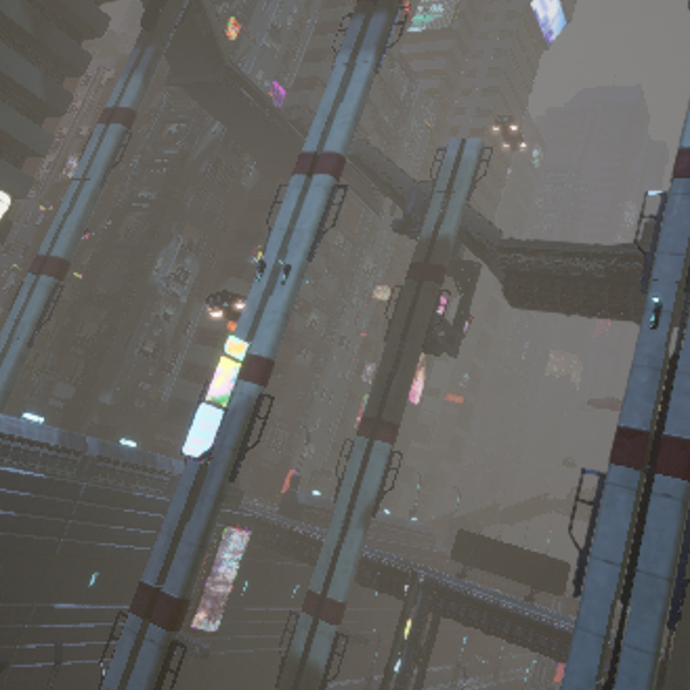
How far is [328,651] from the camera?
32.5 metres

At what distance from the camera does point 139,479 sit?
38899mm

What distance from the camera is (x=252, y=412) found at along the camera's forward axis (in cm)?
2588

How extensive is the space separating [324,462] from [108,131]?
4380cm

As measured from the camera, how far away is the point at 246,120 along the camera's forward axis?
4984 centimetres

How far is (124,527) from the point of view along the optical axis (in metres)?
38.2

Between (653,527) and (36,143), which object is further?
(36,143)

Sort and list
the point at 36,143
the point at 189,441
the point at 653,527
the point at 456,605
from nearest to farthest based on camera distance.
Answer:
the point at 653,527 < the point at 189,441 < the point at 456,605 < the point at 36,143

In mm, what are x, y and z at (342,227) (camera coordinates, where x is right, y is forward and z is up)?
(189, 69551, 12174)

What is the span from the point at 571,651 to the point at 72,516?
26758 millimetres

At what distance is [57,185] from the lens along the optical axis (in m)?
64.2

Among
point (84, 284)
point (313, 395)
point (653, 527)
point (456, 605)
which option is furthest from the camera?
point (313, 395)

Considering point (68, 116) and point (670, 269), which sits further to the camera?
point (68, 116)

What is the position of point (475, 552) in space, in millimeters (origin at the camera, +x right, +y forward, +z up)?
(8665, 43103, -13467)

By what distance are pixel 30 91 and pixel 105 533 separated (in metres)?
26.5

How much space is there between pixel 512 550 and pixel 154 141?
137 feet

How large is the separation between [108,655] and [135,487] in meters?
8.97

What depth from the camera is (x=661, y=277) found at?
18739 mm

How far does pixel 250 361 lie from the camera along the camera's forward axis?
2636cm

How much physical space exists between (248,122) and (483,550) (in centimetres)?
3435

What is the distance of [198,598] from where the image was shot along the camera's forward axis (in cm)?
4257

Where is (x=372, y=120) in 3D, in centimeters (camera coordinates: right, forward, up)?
(311, 6741, 2266)
